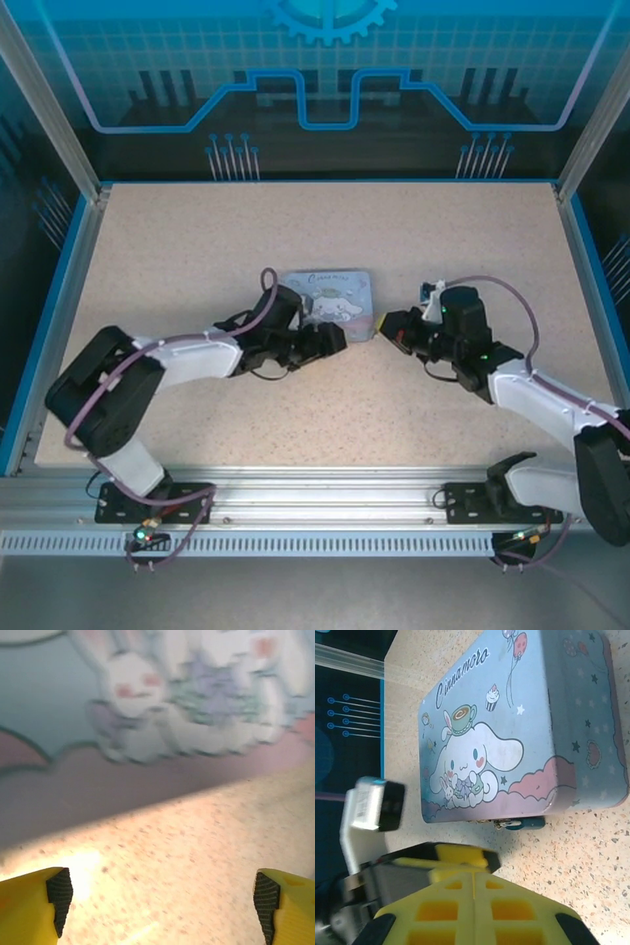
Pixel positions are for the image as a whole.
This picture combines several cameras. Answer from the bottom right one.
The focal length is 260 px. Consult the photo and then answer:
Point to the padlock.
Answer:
(529, 822)

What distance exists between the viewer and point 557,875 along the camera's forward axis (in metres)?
0.211

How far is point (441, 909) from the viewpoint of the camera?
7.2 centimetres

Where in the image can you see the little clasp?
(504, 823)

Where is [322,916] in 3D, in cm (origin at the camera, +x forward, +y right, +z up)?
(19.1, -11.4, -9.8)

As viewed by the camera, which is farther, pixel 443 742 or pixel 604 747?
pixel 443 742

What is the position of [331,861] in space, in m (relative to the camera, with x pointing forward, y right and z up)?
(0.685, -0.383, -0.200)

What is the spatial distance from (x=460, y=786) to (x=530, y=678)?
9.2cm

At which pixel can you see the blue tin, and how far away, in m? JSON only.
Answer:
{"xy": [536, 709], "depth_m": 0.134}

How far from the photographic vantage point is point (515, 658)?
148mm

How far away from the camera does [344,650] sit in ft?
2.368

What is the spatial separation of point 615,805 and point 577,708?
0.231 feet

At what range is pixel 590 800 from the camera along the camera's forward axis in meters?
0.146

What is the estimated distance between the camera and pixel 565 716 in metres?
0.136

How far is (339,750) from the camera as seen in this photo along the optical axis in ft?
2.380

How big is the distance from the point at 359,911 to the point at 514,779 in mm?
133

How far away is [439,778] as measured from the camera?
0.762ft

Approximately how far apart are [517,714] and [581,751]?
4.0 centimetres

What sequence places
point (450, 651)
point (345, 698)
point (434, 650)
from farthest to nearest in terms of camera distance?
1. point (345, 698)
2. point (434, 650)
3. point (450, 651)

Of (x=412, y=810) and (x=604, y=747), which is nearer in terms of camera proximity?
(x=604, y=747)
